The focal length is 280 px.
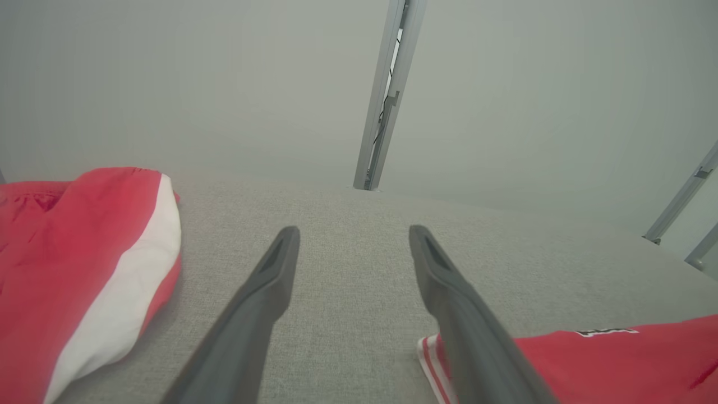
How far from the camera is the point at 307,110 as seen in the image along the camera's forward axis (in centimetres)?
63.4

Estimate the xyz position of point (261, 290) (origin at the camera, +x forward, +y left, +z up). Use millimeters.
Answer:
(76, 27, -21)

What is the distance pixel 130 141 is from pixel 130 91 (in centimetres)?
11.9

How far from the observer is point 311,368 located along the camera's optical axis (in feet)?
0.583

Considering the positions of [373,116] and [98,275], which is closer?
[98,275]

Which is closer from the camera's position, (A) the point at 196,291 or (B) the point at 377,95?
(A) the point at 196,291

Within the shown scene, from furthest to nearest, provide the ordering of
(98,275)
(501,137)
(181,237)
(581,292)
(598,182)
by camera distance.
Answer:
1. (598,182)
2. (501,137)
3. (581,292)
4. (181,237)
5. (98,275)

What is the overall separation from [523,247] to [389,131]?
433mm

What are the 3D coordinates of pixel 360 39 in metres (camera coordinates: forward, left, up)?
(0.571, -0.005, 0.371)

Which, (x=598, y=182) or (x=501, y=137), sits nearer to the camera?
(x=501, y=137)

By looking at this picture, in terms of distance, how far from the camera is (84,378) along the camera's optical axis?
147mm

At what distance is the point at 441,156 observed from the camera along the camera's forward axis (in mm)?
729

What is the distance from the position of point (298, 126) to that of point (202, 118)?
218mm

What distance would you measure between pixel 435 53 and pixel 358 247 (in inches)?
20.96

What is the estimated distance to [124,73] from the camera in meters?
0.563

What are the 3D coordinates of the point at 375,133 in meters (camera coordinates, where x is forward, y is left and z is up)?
(0.684, -0.043, 0.203)

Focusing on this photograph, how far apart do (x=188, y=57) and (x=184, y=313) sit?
0.591 m

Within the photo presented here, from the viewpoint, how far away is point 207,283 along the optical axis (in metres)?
0.218

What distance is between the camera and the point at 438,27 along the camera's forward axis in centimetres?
58.0

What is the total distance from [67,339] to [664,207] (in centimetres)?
140.4

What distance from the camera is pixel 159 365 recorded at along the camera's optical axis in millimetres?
161

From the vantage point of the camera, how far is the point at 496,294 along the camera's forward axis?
26.7cm

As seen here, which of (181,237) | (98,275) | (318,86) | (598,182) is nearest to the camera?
(98,275)
